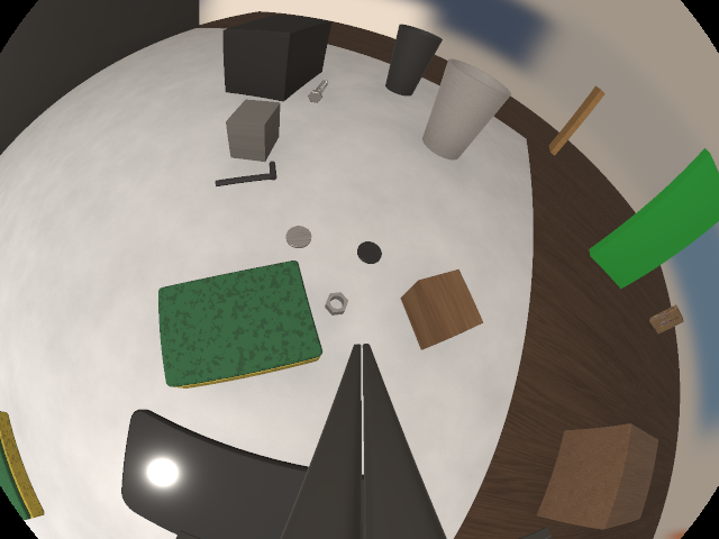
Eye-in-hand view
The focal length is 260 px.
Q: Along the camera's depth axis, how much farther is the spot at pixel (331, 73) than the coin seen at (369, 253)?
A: I'd say 14.8 centimetres.
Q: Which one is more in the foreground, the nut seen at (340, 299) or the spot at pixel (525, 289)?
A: The nut seen at (340, 299) is the nearer one.
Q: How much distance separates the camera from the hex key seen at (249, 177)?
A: I'd say 19.5 centimetres.
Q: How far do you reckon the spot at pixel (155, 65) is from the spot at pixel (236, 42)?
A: Estimated: 31.9 centimetres.
